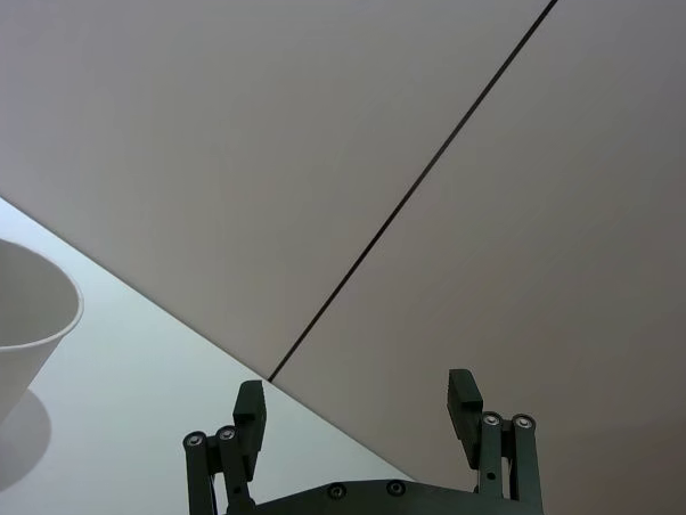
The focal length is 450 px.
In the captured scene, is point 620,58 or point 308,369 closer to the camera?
point 620,58

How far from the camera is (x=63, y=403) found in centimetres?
31.7

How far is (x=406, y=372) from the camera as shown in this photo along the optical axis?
0.438m

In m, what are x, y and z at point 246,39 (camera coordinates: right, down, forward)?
(-0.082, -0.185, 0.379)

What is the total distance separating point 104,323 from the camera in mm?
397

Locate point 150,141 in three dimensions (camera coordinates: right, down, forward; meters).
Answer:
(-0.180, -0.109, 0.420)

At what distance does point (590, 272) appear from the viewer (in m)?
0.377

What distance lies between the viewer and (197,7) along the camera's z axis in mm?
379

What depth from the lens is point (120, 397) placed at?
348 mm

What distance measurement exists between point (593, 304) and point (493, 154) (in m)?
0.157

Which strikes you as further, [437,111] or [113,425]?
[437,111]

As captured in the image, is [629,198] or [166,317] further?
[166,317]

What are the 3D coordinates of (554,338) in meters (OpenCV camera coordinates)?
(0.189, 0.073, 0.399)

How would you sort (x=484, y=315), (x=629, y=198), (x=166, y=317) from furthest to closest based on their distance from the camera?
(x=166, y=317) → (x=484, y=315) → (x=629, y=198)

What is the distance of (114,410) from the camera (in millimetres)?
336

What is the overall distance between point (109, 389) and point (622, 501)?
48.0cm

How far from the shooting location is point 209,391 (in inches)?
16.00

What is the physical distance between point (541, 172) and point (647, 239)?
0.334 ft

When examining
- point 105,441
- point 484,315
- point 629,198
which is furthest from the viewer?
point 484,315

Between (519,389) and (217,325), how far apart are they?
11.93 inches

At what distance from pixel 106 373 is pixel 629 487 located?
485mm

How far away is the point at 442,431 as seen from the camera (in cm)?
44.9

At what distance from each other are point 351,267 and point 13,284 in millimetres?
256
